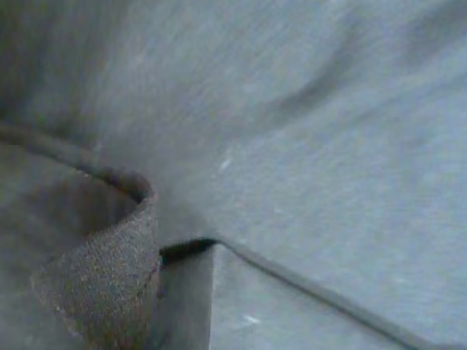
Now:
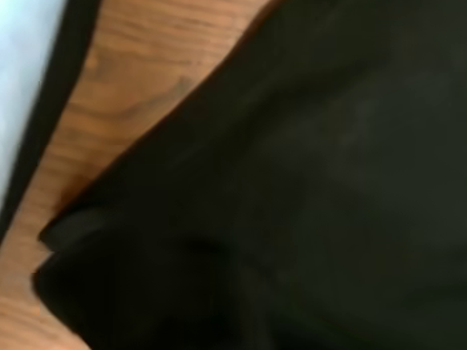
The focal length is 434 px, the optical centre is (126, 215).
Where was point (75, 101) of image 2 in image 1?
out of view
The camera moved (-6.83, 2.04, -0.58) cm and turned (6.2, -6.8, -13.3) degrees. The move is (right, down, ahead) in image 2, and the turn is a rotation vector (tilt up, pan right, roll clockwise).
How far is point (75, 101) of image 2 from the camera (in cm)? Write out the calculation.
In image 1: out of view, so can't triangulate
Estimated depth ~ 18.4 cm
